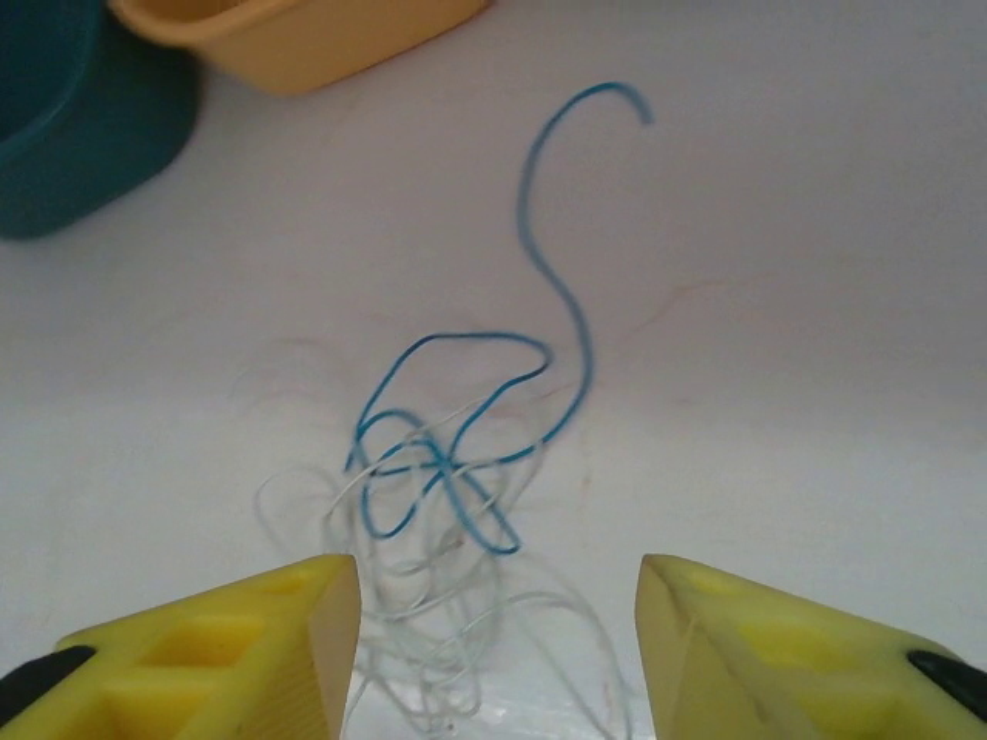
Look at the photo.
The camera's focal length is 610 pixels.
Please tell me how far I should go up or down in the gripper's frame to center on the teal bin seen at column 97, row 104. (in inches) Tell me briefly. Around 2.4 in up, I think.
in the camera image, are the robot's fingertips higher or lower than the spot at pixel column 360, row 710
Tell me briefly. The robot's fingertips are higher in the camera image.
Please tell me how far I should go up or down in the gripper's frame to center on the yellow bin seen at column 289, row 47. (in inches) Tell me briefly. Around 3.1 in up, I think.
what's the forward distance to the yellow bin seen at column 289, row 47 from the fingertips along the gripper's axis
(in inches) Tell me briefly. 7.5 in along the approach axis.
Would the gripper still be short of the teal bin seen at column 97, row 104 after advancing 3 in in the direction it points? yes
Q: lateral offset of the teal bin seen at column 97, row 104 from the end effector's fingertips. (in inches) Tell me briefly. Just about 6.2 in to the left.
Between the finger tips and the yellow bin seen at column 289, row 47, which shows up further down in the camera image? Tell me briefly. In the camera image, the finger tips appear further down.
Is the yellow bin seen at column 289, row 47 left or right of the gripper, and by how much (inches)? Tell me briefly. 3.1 in to the left.
